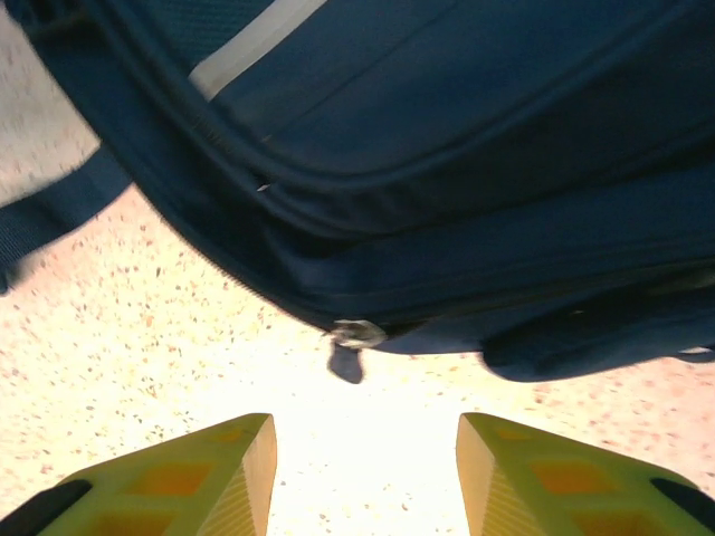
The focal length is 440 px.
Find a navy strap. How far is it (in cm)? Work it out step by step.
Position in the image: (43, 217)
Edge pixels: (32, 193), (64, 233)
Span in pixels = √((64 - 32)² + (233 - 193)²) = 51 px
True span ≈ 2.3 cm
Depth = focal length · true span / span in pixels = 440 · 2.3 / 51 = 19.8 cm
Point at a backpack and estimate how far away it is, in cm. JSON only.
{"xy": [430, 175], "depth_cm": 11.8}
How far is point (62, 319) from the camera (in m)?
0.221
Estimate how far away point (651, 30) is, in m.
0.101
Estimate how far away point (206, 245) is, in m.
0.148
